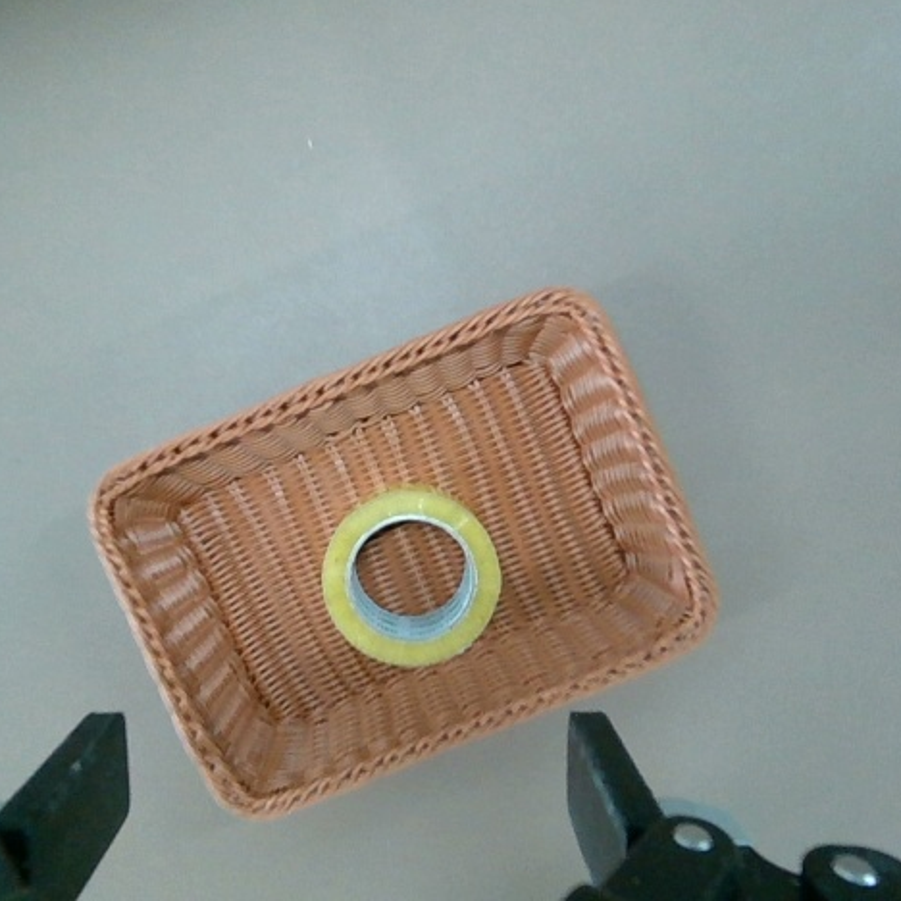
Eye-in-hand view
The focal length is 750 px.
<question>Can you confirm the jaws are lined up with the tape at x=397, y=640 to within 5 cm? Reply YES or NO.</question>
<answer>NO</answer>
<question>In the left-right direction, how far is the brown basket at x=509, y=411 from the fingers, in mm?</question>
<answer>86 mm right</answer>
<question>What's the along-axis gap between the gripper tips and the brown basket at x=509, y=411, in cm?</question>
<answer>35 cm</answer>
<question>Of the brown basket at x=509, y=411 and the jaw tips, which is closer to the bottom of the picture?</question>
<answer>the jaw tips</answer>
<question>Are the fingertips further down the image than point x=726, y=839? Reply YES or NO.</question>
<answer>NO</answer>
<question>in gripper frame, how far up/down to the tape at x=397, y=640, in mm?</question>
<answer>85 mm down</answer>
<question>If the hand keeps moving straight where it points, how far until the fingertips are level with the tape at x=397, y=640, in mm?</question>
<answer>298 mm</answer>
